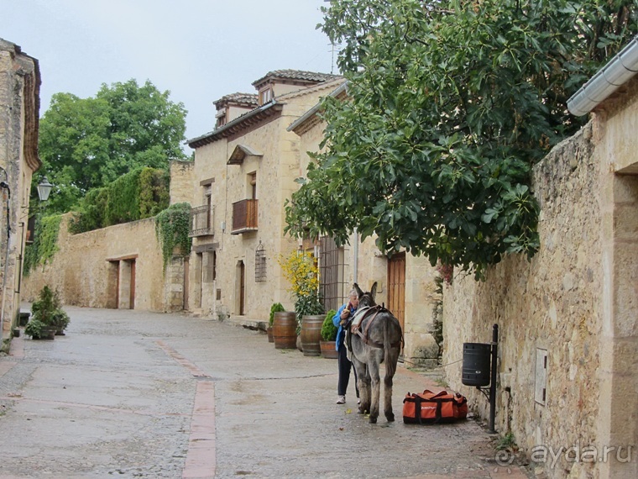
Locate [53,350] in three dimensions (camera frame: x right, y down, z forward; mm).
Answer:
(-5165, 2162, 16625)

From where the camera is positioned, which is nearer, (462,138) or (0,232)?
(462,138)

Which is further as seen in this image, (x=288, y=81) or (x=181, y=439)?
(x=288, y=81)

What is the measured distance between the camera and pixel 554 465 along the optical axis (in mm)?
6215

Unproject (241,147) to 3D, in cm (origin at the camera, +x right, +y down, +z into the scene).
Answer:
(-253, -300, 2788)

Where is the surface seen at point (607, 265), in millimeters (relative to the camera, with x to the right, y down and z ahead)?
(1809, 166, 5363)

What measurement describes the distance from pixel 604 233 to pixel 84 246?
130 ft

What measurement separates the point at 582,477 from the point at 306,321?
1237 cm

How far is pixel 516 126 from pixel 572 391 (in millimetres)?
2688

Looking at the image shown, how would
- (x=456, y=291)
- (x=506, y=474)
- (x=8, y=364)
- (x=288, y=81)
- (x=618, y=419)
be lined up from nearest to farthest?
1. (x=618, y=419)
2. (x=506, y=474)
3. (x=456, y=291)
4. (x=8, y=364)
5. (x=288, y=81)

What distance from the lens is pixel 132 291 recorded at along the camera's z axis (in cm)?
3884

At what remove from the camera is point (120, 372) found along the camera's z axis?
545 inches

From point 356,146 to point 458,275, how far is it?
365 cm

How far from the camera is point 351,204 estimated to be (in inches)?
307

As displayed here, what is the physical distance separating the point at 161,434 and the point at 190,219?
82.1 ft

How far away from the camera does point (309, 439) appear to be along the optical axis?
824 centimetres

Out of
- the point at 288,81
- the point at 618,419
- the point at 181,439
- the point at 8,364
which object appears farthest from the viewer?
the point at 288,81

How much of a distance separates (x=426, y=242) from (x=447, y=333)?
14.4 feet

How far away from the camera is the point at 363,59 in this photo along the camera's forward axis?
8.98 m

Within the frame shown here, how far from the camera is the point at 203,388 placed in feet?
39.9

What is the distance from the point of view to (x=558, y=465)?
6121 millimetres

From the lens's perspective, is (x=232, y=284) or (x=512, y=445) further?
(x=232, y=284)

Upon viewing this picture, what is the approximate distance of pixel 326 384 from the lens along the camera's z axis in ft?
42.3
